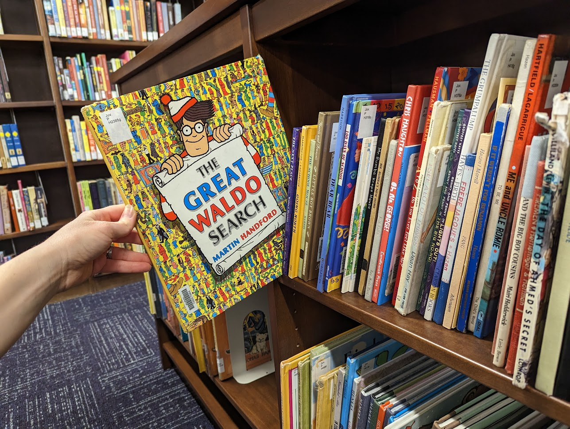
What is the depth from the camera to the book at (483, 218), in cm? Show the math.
Opposite edges: (506, 103), (458, 330)
Actual size across the line of sight ≈ 28.3 cm
Apparent size = √((506 - 458)² + (330 - 103)²) = 232 px
Focal length ≈ 380 px
Distance from the camera = focal length × actual size / apparent size = 380 × 28.3 / 232 = 46.4 cm
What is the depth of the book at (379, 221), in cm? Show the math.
Opposite edges: (393, 140), (367, 300)
Actual size across the line of sight ≈ 25.6 cm
Apparent size = √((393 - 367)² + (300 - 140)²) = 162 px
Distance from the camera = focal length × actual size / apparent size = 380 × 25.6 / 162 = 60.0 cm
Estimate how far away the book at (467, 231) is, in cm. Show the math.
Opposite edges: (485, 133), (447, 329)
Actual size across the line of sight ≈ 25.4 cm
Apparent size = √((485 - 447)² + (329 - 133)²) = 200 px
Distance from the camera = focal length × actual size / apparent size = 380 × 25.4 / 200 = 48.3 cm
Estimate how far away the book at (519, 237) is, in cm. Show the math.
Opposite edges: (539, 135), (494, 365)
Actual size across the line of sight ≈ 25.0 cm
Apparent size = √((539 - 494)² + (365 - 135)²) = 234 px
Distance from the camera = focal length × actual size / apparent size = 380 × 25.0 / 234 = 40.6 cm
